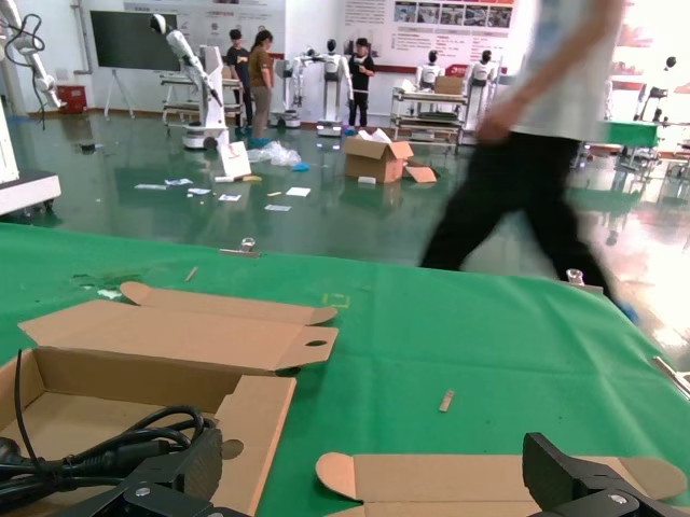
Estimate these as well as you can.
camera to the lid at pixel (496, 478) distance pls
Measure in centimetres. No need to be exact. Use a full sentence.
=> The camera is separated from the lid at pixel (496, 478) by 36cm.
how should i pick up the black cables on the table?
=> gather the whole bundle and lift it gently so the loose end doesn't snag on the cardboard.
Between the lid at pixel (496, 478) and the person at pixel (539, 162), what's the distance (centimetres)? No need to be exact. Use a full sentence.
=> distance from the lid at pixel (496, 478) to the person at pixel (539, 162) is roughly 106cm
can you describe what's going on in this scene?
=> it's a big room with a shiny green floor, several white robots and a few people standing near the back wall, while someone blurry walks past. up front there's a table with a green cover and open cardboard packaging on it. papers and packing scraps are scattered on the floor.
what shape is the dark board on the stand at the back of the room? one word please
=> rectangular
